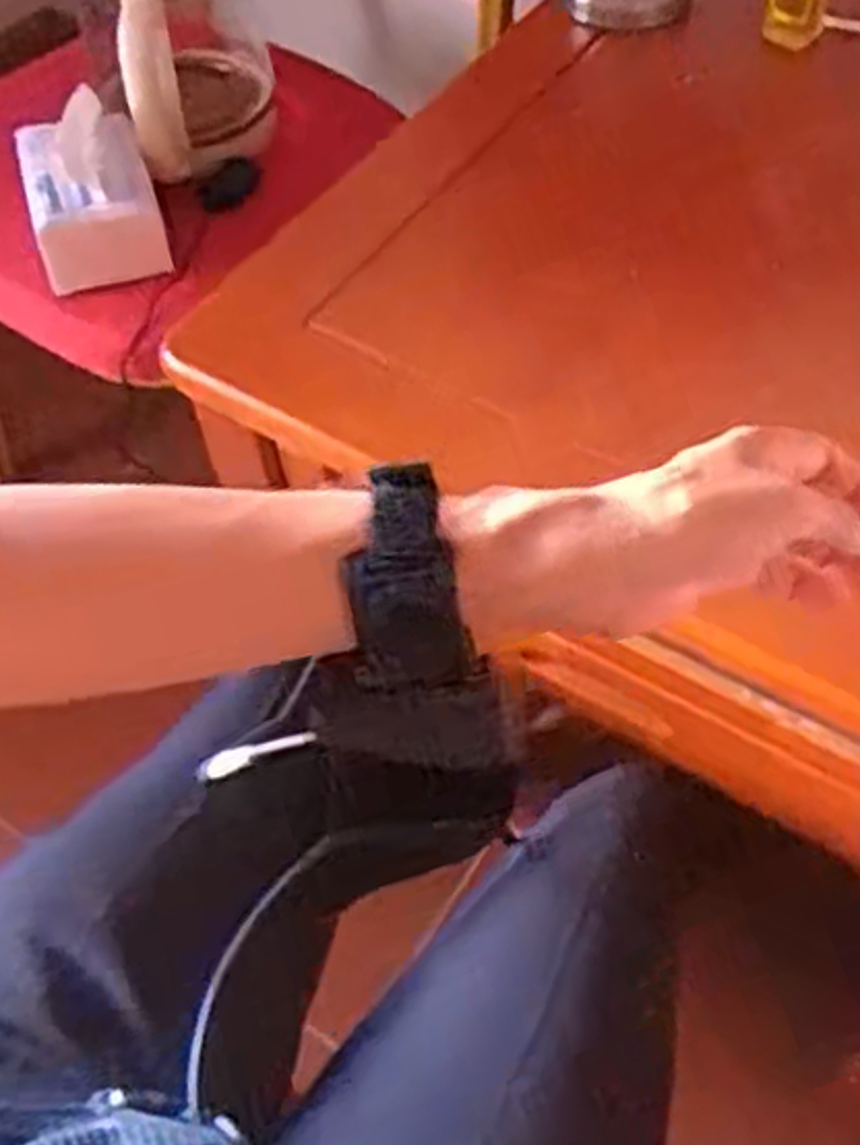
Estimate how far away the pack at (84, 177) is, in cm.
93.6
